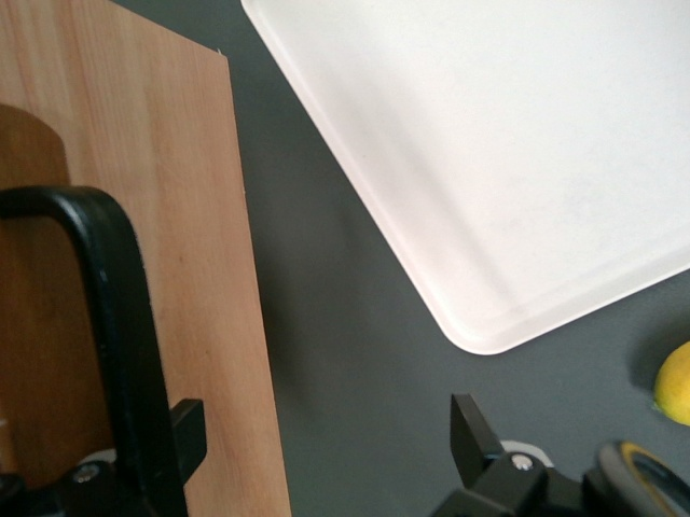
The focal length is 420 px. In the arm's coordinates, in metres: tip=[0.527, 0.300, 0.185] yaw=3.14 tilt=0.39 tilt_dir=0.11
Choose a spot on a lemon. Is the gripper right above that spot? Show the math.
Lemon: at (672, 390)
Where the gripper would land: (431, 284)
Offset right in the picture ≈ 0.158 m
Offset up in the picture ≈ -0.052 m
Picture right, in the arm's axes = (cos(yaw), sin(yaw)) = (cos(3.14), sin(3.14)) = (-1.000, 0.002)
Picture up, in the arm's axes = (-sin(yaw), cos(yaw)) = (-0.002, -1.000)
Move = offset right × picture right + offset up × picture up = 0.158 × (-1.000, 0.002) + (-0.052) × (-0.002, -1.000) = (-0.158, 0.052) m
Target = tip + move = (0.527, 0.300) + (-0.158, 0.052) = (0.369, 0.352) m
Length of the move = √((-0.158)² + 0.052²) = 0.166 m
Lined up (within 0.02 m)? 0.166 ≥ 0.02, so no
